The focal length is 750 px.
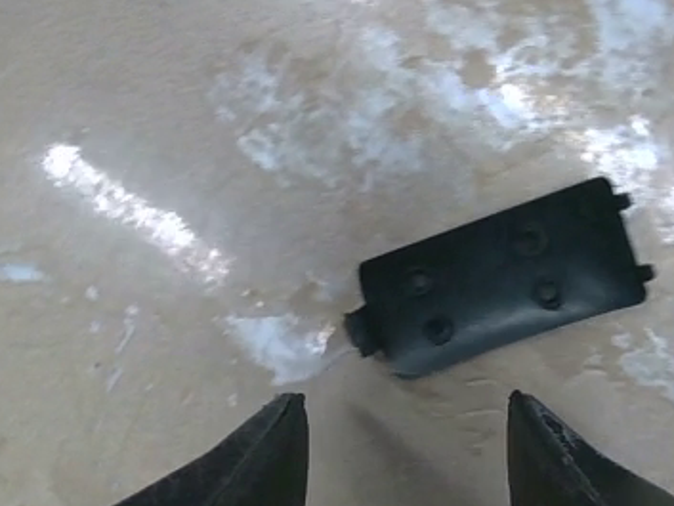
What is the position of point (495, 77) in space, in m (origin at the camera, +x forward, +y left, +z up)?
(0.157, -0.033, 0.036)

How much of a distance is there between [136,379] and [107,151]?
52 millimetres

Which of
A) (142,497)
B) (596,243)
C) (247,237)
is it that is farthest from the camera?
(247,237)

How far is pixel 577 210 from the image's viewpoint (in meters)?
0.151

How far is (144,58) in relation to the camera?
170mm

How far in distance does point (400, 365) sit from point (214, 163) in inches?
2.34

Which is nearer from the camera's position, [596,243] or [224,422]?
[596,243]

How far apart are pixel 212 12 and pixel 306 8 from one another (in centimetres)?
2.0

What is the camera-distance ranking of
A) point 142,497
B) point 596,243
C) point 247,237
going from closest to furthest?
point 142,497, point 596,243, point 247,237

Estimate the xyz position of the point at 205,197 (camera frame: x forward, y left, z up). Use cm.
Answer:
(17.0, 2.9, 1.2)

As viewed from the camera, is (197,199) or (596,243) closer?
(596,243)

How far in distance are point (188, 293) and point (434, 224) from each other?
0.188 feet

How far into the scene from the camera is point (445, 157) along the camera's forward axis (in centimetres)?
16.0

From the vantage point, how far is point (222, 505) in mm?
89

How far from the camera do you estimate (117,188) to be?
0.174 meters

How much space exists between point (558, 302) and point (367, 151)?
5.1cm

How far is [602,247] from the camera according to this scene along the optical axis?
0.488 feet

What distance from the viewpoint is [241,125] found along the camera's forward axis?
167 mm

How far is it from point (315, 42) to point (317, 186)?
3.0 cm

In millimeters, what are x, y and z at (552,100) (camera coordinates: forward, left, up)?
(155, -45, 32)

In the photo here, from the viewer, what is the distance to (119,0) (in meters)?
0.169

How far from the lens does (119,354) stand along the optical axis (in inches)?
6.98
